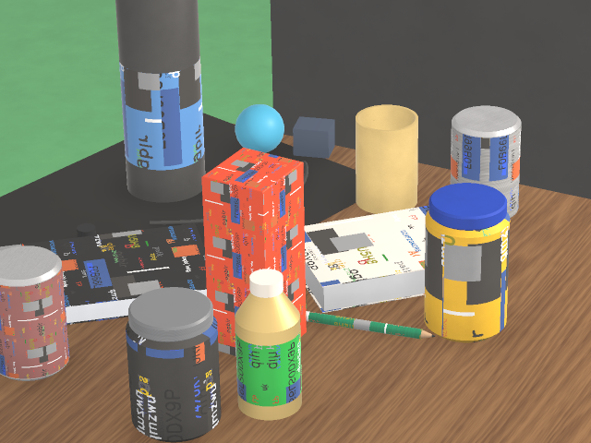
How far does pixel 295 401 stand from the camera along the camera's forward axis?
188.1 centimetres

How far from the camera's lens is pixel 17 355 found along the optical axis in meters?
1.926

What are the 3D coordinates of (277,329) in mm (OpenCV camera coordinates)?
(-16, 97, 1834)

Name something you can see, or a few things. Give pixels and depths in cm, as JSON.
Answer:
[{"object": "jar", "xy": [173, 365], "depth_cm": 180.2}, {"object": "pen", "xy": [367, 325], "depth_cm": 200.7}]

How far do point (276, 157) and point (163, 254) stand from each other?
0.770 feet

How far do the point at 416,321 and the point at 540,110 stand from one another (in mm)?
614

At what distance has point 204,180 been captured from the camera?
1.902 meters

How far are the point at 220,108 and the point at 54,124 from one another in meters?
0.335

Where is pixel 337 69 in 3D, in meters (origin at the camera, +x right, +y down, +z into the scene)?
(0.055, -0.198, 2.681)

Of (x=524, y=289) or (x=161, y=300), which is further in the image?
(x=524, y=289)

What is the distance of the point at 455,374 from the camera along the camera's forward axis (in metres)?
1.940

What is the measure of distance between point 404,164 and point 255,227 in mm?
355

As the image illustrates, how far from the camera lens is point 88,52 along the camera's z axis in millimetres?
4410

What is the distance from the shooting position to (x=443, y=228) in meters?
1.940

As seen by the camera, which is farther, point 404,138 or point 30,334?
point 404,138

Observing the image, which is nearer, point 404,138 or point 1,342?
point 1,342

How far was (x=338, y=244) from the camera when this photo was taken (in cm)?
210.9

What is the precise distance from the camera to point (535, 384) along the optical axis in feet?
6.304
